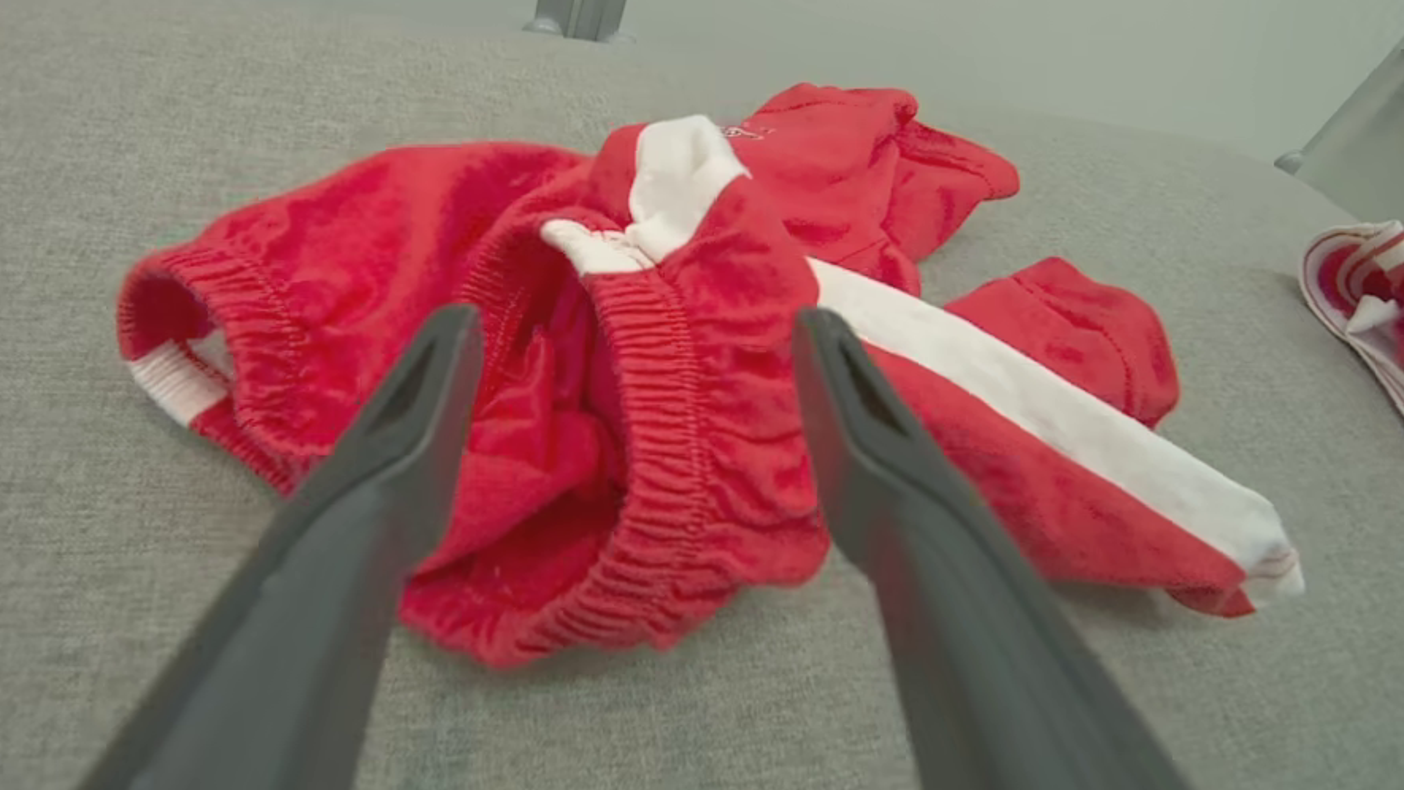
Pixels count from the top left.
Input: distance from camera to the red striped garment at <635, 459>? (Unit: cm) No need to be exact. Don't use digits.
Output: fourteen centimetres
